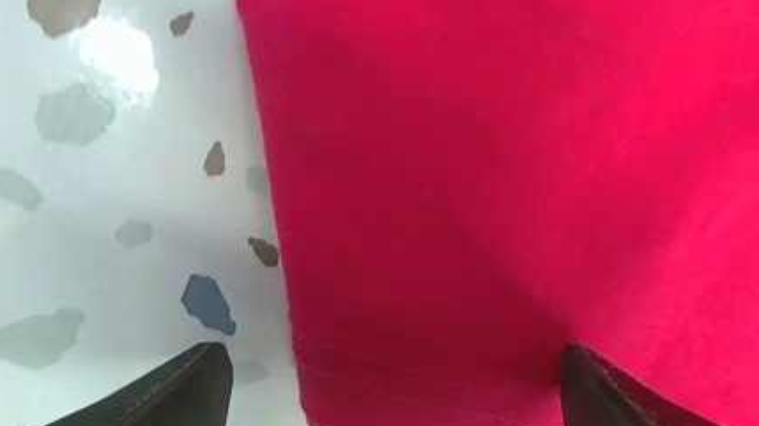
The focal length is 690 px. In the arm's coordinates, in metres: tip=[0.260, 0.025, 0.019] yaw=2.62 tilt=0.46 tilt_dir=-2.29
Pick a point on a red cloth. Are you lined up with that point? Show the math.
Red cloth: pixel (621, 83)
Going straight down, the gripper lands at: (390, 339)
Error right in the image: about 0.047 m
Error up in the image: about 0.056 m
Image right, in the arm's axes = (cos(yaw), sin(yaw)) = (cos(2.62), sin(2.62)) = (-0.867, 0.498)
Image up, in the arm's axes = (-sin(yaw), cos(yaw)) = (-0.498, -0.867)
Move = error right * image right + error up * image up = 0.047 * (-0.867, 0.498) + 0.056 * (-0.498, -0.867) = (-0.069, -0.025) m
Goal = tip + move = (0.260, 0.025) + (-0.069, -0.025) = (0.191, 0.000) m
Distance to move = sqrt((-0.069)^2 + (-0.025)^2) = 0.073 m
Lined up (within 0.02 m)? 0.073 >= 0.02, so no
